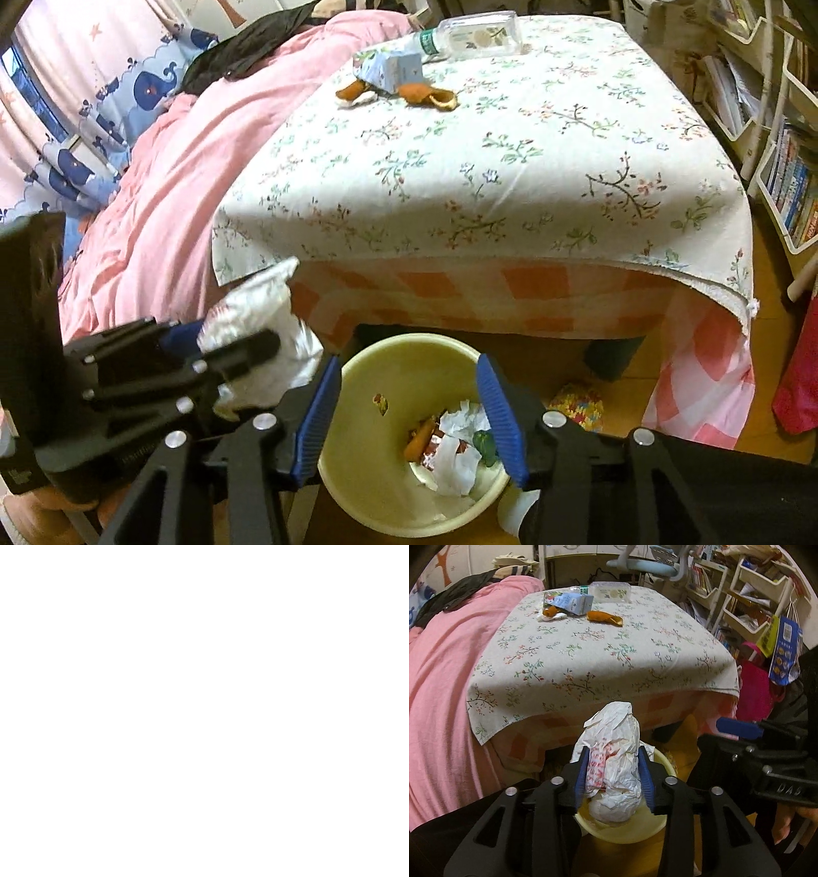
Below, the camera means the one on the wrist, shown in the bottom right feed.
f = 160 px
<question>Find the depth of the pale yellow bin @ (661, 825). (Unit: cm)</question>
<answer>23.1 cm</answer>
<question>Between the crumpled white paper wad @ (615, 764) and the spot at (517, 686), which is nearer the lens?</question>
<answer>The crumpled white paper wad @ (615, 764)</answer>
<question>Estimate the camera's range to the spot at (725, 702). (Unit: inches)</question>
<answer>11.8 in</answer>
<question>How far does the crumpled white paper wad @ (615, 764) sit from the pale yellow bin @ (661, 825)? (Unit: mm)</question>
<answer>248 mm</answer>
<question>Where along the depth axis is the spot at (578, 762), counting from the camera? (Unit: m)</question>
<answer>0.092 m</answer>
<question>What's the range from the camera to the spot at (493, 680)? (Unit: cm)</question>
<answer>17.0 cm</answer>
